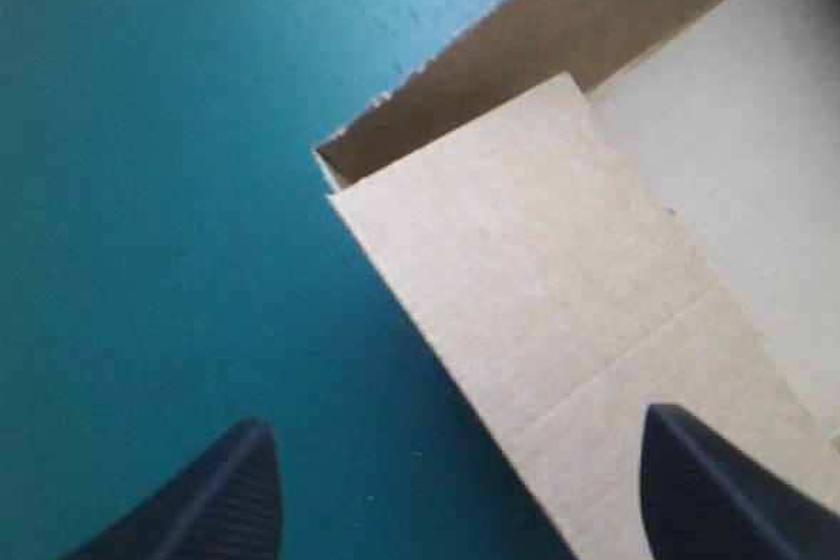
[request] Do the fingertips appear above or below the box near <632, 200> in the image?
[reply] In the image, the fingertips are below the box near <632, 200>.
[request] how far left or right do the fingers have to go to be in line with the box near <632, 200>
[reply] 0.061 m to the right, roughly.
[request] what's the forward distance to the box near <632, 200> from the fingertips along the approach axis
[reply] Something like 0.130 m.
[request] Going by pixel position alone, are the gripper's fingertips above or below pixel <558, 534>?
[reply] The gripper's fingertips appear above pixel <558, 534> in the picture.
